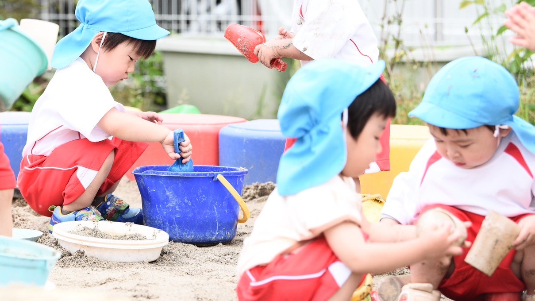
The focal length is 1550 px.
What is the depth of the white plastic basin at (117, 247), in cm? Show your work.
Edges: (52, 232), (166, 244)
Real span ~ 38.3 cm
Apparent span = sqrt((166 - 52)**2 + (244 - 232)**2) = 115 px
Distance from the camera = focal length * real span / apparent span = 1550 * 38.3 / 115 = 516.2 cm
